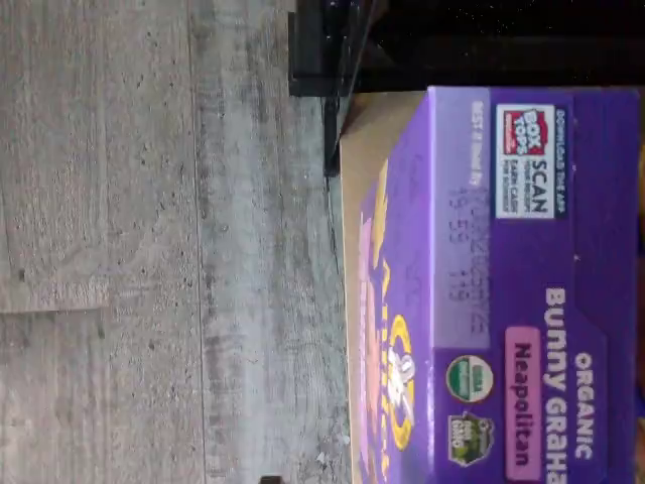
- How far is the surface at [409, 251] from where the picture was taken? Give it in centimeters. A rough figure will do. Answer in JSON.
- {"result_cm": 15}
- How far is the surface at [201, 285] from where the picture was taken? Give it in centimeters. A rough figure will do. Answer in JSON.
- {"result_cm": 39}
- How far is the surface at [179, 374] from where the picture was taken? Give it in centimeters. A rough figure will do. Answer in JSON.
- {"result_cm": 39}
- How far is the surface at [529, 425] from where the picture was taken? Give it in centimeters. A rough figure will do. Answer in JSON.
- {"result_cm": 13}
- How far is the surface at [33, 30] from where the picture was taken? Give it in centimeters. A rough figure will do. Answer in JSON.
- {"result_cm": 40}
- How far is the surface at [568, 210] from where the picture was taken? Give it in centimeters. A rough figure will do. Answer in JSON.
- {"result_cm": 13}
